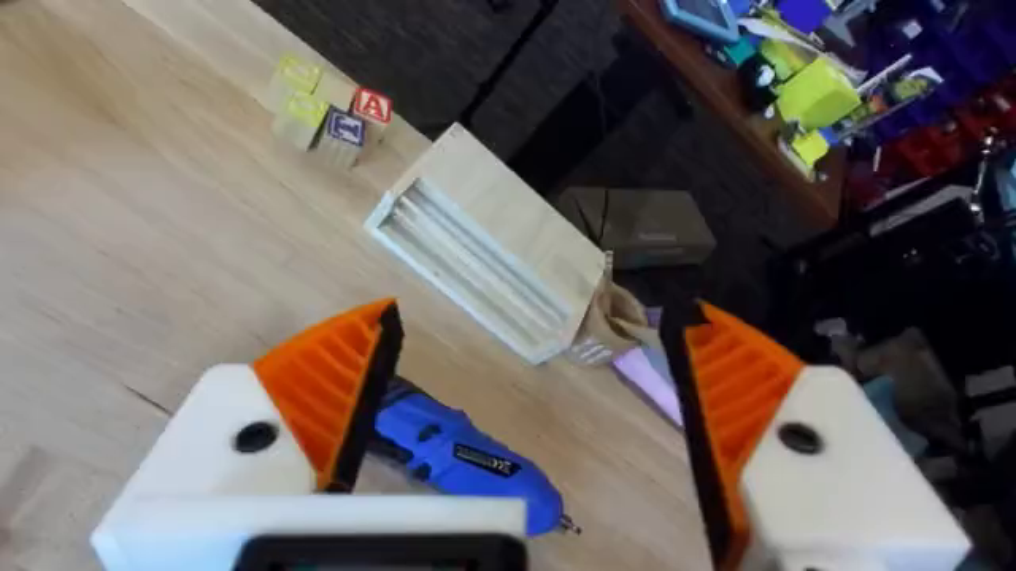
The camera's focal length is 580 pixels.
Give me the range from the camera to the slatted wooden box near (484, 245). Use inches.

It's about 18.6 in away.

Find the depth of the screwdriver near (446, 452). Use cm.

37.2 cm, roughly.

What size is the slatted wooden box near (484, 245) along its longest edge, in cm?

It measures roughly 18.8 cm.

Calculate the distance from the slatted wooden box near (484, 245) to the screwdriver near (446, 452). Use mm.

I get 172 mm.

